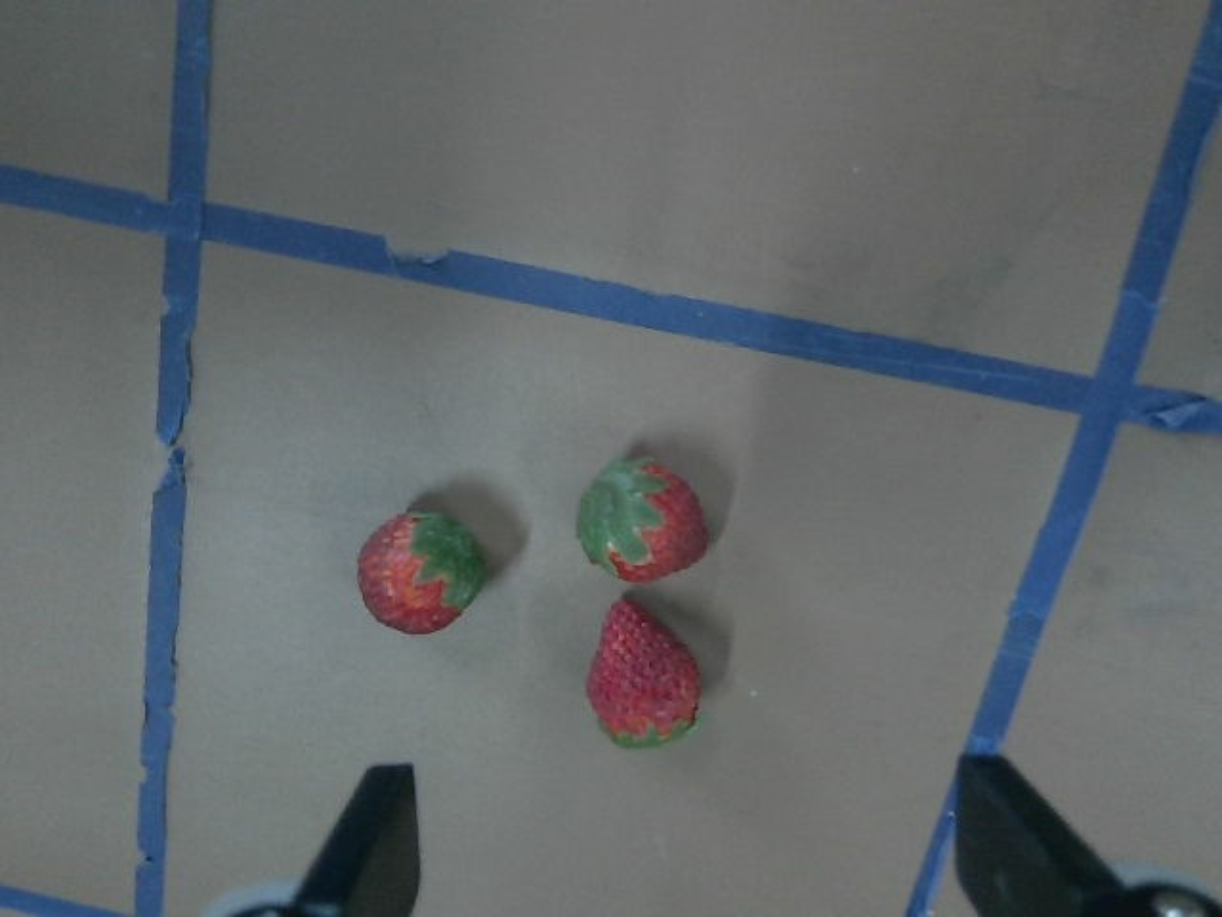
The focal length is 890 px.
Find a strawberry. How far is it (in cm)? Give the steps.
Position in the image: (422, 572)
Opposite edges: (375, 615), (462, 527)
Size in pixels = sqrt((462 - 375)^2 + (615 - 527)^2) = 124 px
Physical size ≈ 3.1 cm
Depth = focal length * physical size / size in pixels = 890 * 3.1 / 124 = 22.2 cm
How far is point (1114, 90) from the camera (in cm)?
20.7
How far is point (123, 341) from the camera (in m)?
0.242
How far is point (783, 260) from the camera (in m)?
0.223
